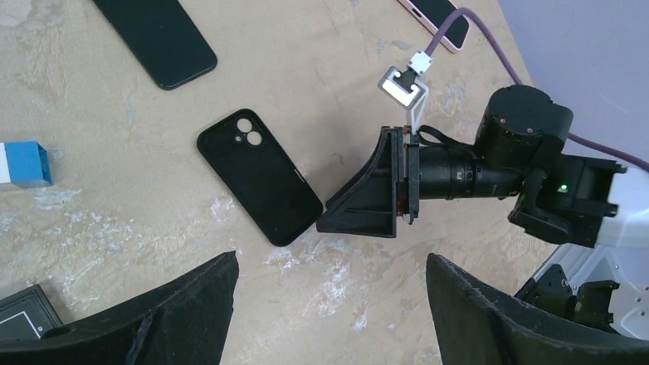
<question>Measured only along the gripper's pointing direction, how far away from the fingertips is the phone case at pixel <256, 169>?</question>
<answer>213mm in the pointing direction.</answer>
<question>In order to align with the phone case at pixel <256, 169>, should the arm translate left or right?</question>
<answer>From what I can see, left.</answer>
